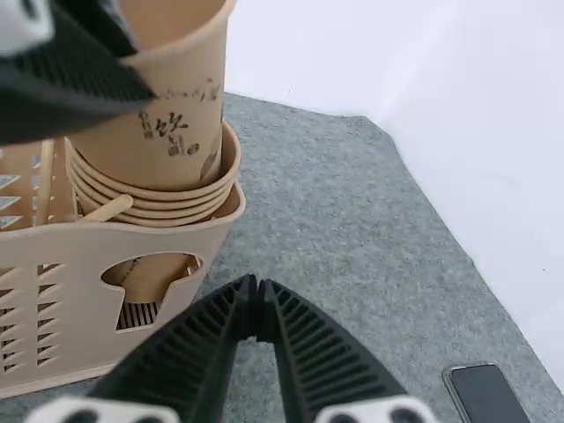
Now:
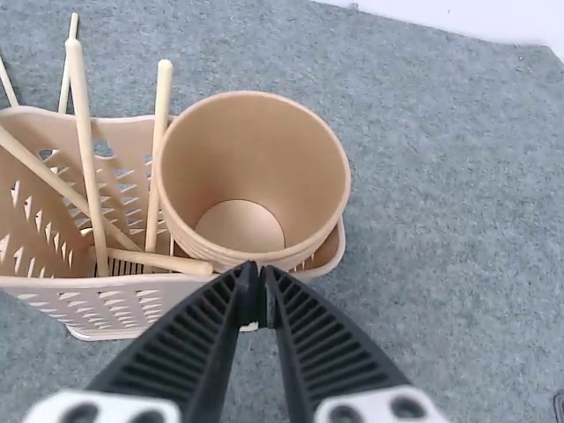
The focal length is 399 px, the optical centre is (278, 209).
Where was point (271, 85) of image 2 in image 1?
hidden
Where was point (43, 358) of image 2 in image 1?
out of view
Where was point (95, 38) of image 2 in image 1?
out of view
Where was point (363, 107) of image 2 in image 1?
hidden
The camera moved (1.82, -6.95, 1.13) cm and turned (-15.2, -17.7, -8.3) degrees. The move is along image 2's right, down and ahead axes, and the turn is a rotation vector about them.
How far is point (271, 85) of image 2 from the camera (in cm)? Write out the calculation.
Same point in image 1: hidden, so can't triangulate
Estimated depth ≈ 41.1 cm
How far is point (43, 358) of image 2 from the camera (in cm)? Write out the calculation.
Same point in image 1: out of view, so can't triangulate
Estimated depth ≈ 27.1 cm
